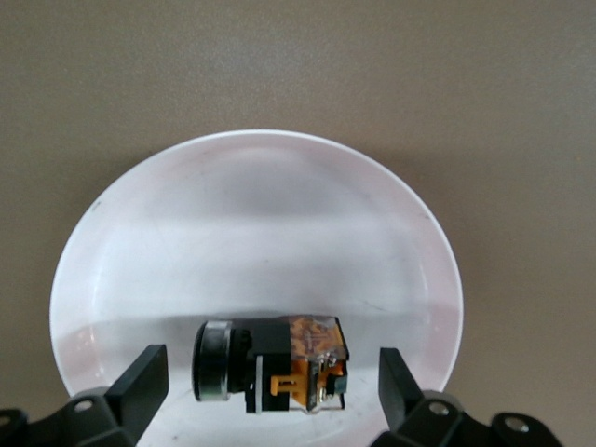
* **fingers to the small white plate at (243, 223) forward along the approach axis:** 10 mm
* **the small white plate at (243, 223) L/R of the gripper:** Left
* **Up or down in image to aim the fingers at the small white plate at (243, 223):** Up
